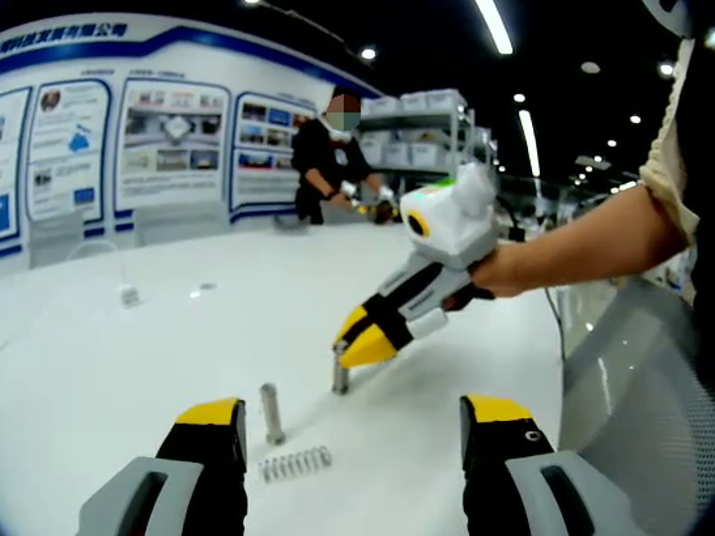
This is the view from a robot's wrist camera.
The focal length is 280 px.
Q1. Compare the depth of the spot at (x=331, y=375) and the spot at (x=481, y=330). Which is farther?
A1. The spot at (x=481, y=330)

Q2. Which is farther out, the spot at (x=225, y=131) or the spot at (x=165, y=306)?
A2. The spot at (x=225, y=131)

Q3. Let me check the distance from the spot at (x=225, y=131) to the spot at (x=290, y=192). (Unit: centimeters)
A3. Approximately 93.6 cm

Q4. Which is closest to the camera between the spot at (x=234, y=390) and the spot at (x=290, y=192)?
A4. The spot at (x=234, y=390)

